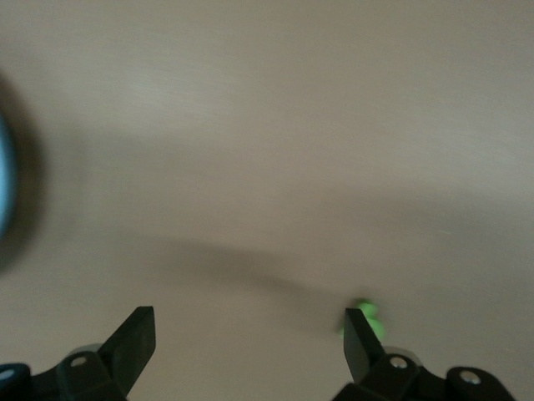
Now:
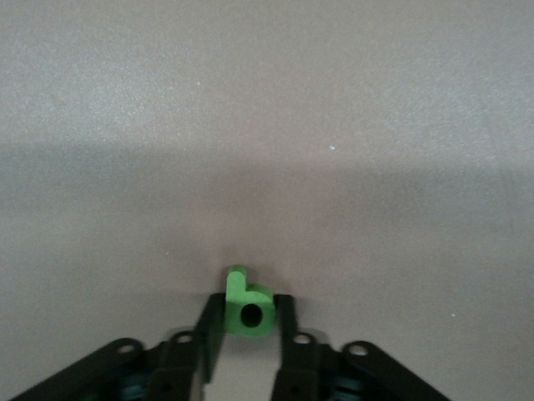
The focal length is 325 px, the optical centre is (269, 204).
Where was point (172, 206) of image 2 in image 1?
[331, 254]
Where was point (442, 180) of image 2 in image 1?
[512, 260]
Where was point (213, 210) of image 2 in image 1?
[357, 260]
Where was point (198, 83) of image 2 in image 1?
[362, 181]
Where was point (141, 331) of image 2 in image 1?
[293, 330]
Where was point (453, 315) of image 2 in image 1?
[507, 349]
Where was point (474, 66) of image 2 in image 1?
out of view
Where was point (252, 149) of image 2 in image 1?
[390, 225]
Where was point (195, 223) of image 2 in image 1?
[344, 266]
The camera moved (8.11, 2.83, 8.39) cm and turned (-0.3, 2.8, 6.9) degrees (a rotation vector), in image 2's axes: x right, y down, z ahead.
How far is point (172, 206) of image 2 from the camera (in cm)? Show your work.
Match in image 1: (331, 254)
Lens distortion: small
Without the rotation = (331, 254) rotated by (0.3, -2.8, -6.9) degrees = (320, 245)
Disparity in x = 320 - 172 = 148 px
Pixels from centre = 320 - 269 = 51 px
Depth = (focal length * move right - pixels from centre * move ahead) / disparity = (325 * 8.11 - 51 * 8.39) / 148 = (2635.75 - 427.89) / 148 = 2207.86 / 148 = 14.9 cm
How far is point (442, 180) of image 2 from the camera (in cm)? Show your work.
Match in image 1: (512, 260)
Lens distortion: small
Without the rotation = (512, 260) rotated by (0.3, -2.8, -6.9) degrees = (493, 229)
Disparity in x = 493 - 442 = 51 px
Pixels from centre = 493 - 269 = 224 px
Depth = (focal length * move right - pixels from centre * move ahead) / disparity = (325 * 8.11 - 224 * 8.39) / 51 = (2635.75 - 1879.36) / 51 = 756.39 / 51 = 14.8 cm
